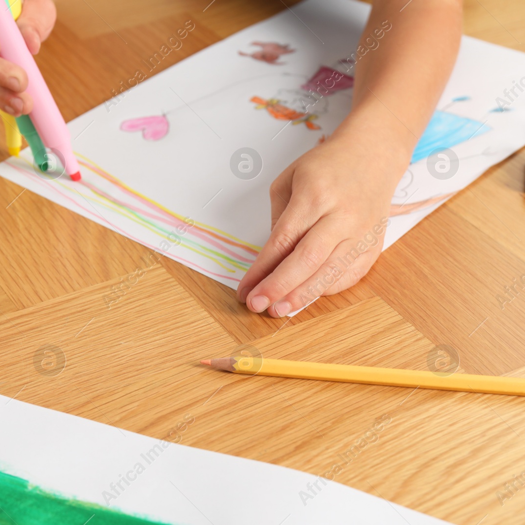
### distance camera the yellow marker at column 11, row 133
Spell it out.
fifty-one centimetres

### What's the depth of the green felt-tip marker at column 33, row 141 in this frame? Spell it out.
fifty centimetres

